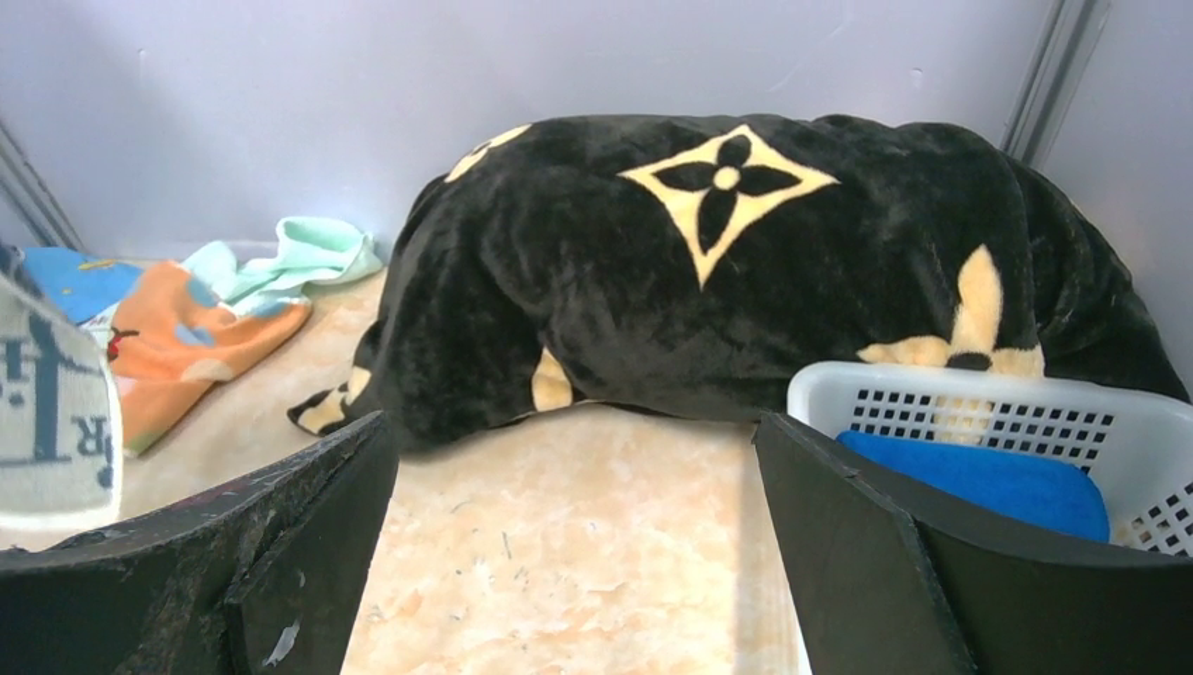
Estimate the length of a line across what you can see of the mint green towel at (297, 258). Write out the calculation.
True span: about 18.9 cm
Edges: (210, 287), (367, 235)
Apparent span = sqrt((367 - 210)^2 + (287 - 235)^2) = 165 px
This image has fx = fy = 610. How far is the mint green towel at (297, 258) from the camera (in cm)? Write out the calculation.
Distance = focal length * true span / apparent span = 610 * 18.9 / 165 = 69.9 cm
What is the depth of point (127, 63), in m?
0.684
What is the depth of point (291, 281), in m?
0.712
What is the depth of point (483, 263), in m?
0.480
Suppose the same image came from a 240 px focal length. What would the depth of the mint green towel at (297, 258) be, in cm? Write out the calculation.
Distance = focal length * true span / apparent span = 240 * 18.9 / 165 = 27.5 cm
